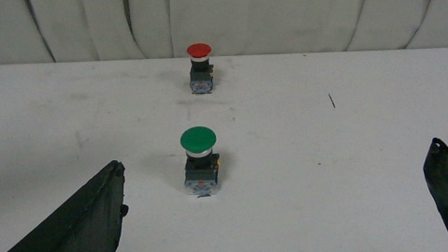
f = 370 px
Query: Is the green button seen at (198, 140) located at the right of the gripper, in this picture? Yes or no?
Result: No.
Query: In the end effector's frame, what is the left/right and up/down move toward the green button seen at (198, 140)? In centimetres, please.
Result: 4.4cm left, then 18.3cm down.
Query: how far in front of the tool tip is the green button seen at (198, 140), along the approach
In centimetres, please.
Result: About 23.2cm.
